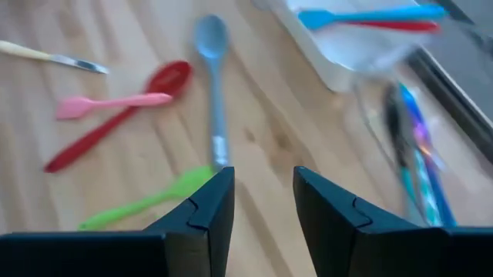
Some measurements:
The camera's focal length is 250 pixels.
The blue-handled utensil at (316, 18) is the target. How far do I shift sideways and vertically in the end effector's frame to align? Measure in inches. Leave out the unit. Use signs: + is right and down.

[4.0, -3.6]

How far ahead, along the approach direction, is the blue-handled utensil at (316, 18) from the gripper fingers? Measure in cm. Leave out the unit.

34.1

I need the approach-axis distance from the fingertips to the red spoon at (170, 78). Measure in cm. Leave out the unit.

31.2

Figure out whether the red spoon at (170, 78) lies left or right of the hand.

left

